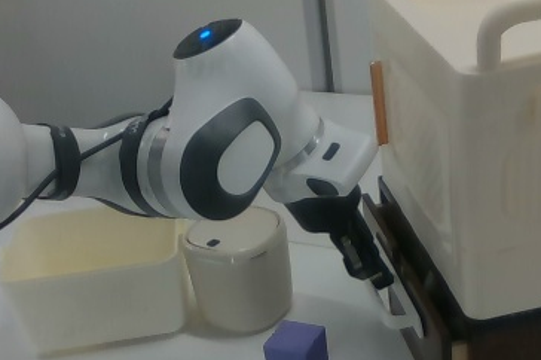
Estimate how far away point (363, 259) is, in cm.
92.0
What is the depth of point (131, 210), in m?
0.86
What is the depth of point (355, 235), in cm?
92.8
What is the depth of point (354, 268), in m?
0.92
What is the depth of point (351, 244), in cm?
92.6
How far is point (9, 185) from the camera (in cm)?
64.0
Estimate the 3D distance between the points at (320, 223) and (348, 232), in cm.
3.2
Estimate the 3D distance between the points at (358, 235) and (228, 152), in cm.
22.2
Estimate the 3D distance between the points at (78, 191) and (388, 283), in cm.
36.3
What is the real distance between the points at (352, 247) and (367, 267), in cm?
2.5
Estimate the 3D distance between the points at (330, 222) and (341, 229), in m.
0.01
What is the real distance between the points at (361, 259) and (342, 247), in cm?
2.3
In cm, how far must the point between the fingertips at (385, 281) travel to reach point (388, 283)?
1.7
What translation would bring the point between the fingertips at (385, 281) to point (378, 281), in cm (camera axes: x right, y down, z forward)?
-1.0, 0.0, -2.1
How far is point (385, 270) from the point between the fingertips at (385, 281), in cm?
2.5
